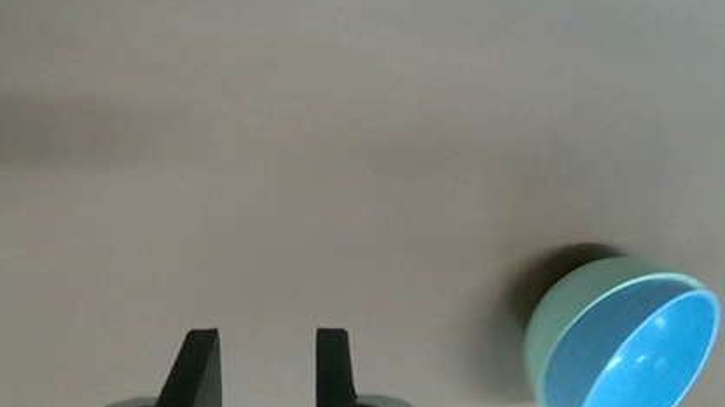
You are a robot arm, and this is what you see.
[INFO] the blue bowl at (645, 371) lateral displacement from the fingertips (mm): 244 right
[INFO] the blue bowl at (645, 371) depth along approach from the fingertips (mm): 296
[INFO] the green bowl at (561, 318) lateral side relative to the gripper: right
[INFO] the green bowl at (561, 318) forward distance from tips along the gripper's axis (mm): 251
